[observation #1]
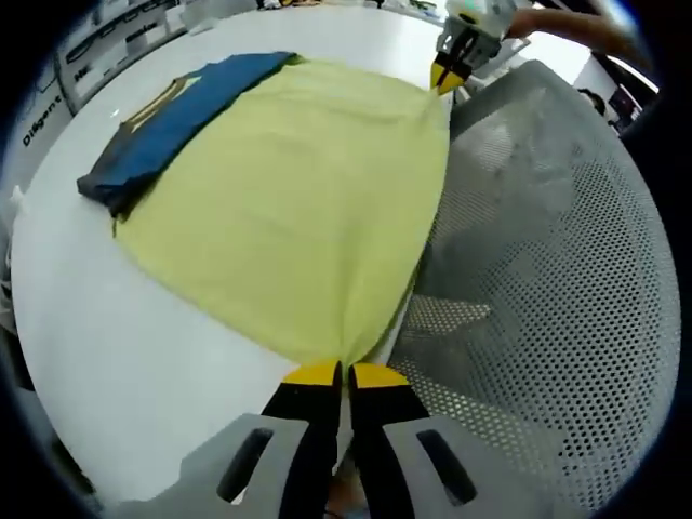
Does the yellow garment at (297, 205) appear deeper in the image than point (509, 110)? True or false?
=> false
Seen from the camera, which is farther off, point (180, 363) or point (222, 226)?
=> point (222, 226)
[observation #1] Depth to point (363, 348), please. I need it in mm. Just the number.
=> 121
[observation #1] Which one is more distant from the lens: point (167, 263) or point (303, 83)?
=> point (303, 83)
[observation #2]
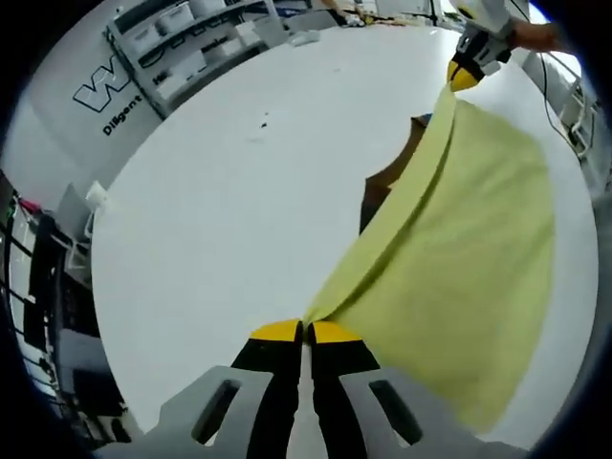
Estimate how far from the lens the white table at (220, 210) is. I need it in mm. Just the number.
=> 206
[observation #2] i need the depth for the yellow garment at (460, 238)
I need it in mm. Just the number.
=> 119
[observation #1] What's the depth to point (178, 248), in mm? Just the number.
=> 127
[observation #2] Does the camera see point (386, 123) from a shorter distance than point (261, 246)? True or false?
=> false
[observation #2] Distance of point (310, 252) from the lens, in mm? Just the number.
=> 158
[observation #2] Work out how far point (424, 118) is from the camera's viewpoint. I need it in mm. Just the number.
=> 195
